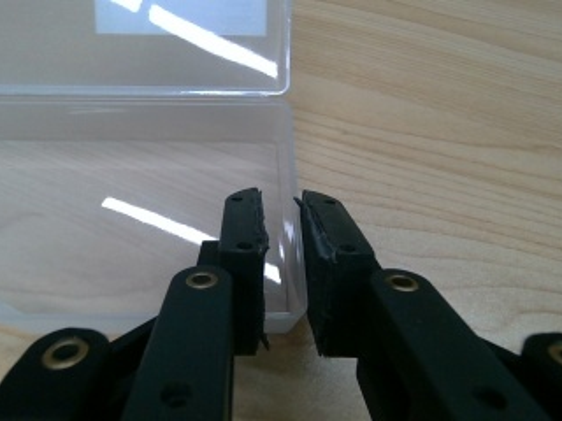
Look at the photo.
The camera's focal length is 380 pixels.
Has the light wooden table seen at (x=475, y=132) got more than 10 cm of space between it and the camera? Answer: yes
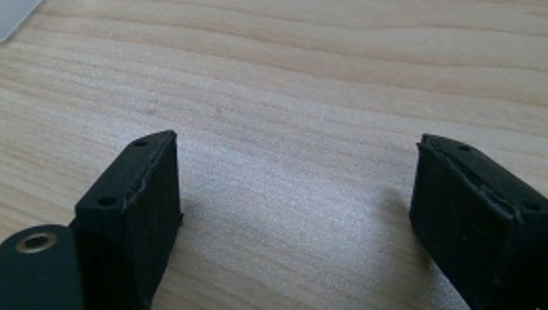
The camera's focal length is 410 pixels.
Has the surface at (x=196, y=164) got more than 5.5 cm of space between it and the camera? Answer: yes
